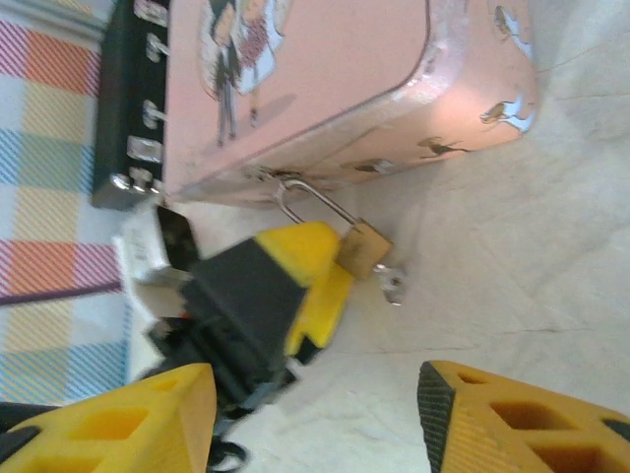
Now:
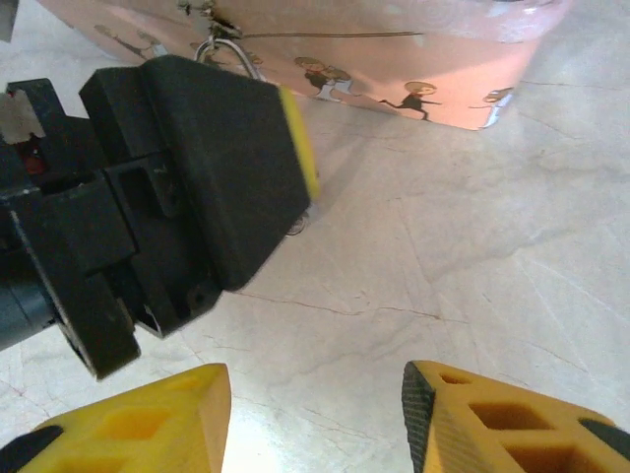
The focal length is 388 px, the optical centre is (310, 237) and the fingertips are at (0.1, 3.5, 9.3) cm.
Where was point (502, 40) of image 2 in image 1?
[427, 103]
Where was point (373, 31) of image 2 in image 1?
[353, 138]
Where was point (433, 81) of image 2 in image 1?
[430, 135]
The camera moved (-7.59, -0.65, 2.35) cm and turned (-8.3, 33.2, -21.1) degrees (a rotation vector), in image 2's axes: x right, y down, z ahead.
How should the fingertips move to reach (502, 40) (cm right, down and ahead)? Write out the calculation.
Match in image 1: (427, 103)
Lens distortion: small
Corrected for the turn = (427, 103) rotated by (8.3, -33.2, 21.1) degrees = (254, 54)
Disparity in x = 254 - 502 = -248 px
Pixels from centre = 254 - 310 = -56 px
Depth = (focal length * move right - pixels from centre * move ahead) / disparity = (388 * (-7.59) - (-56) * 2.35) / (-248) = (-2944.92 - (-131.6)) / (-248) = -2813.32 / (-248) = 11.3 cm
Right of the camera = (x - centre x) * depth / focal length = (502 - 310) * 11.3 / 388 = 5.6 cm
Down from the camera = (y - centre y) * depth / focal length = (40 - 237) * 11.3 / 388 = -5.7 cm
Offset = (right, down, depth) - fingertips = (5.6, -5.7, 11.3) - (0.1, 3.5, 9.3) = (5.5, -9.2, 2.0) cm
If I closed now, would that point be between the fingertips? no
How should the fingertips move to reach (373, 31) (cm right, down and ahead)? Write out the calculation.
Match in image 1: (353, 138)
Lens distortion: small
Corrected for the turn = (353, 138) rotated by (8.3, -33.2, 21.1) degrees = (167, 44)
Disparity in x = 167 - 373 = -206 px
Pixels from centre = 167 - 310 = -143 px
Depth = (focal length * move right - pixels from centre * move ahead) / disparity = (388 * (-7.59) - (-143) * 2.35) / (-206) = (-2944.92 - (-336.05)) / (-206) = -2608.87 / (-206) = 12.7 cm
Right of the camera = (x - centre x) * depth / focal length = (373 - 310) * 12.7 / 388 = 2.1 cm
Down from the camera = (y - centre y) * depth / focal length = (31 - 237) * 12.7 / 388 = -6.7 cm
Offset = (right, down, depth) - fingertips = (2.1, -6.7, 12.7) - (0.1, 3.5, 9.3) = (2.0, -10.2, 3.4) cm
If I closed now, would that point be between the fingertips? no
